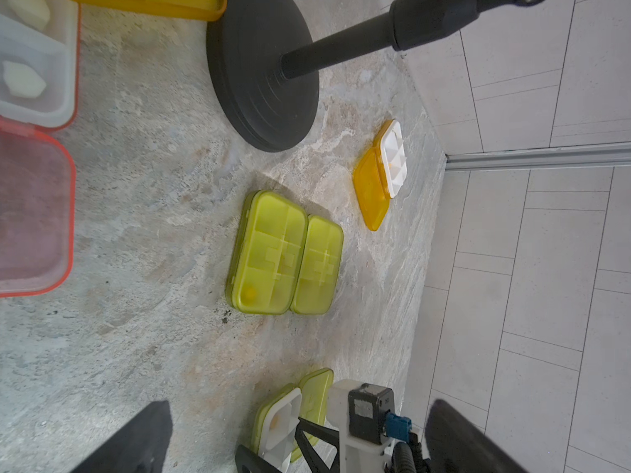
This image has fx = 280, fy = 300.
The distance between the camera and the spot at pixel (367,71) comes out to 36 cm.
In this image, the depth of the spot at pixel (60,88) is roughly 12 cm.
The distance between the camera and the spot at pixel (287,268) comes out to 25 cm.
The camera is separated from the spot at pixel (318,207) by 31 cm.
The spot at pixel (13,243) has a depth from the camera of 12 cm.
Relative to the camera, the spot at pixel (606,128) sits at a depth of 53 cm.
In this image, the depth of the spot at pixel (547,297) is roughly 59 cm.
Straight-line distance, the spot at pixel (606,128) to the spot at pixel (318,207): 57 cm.
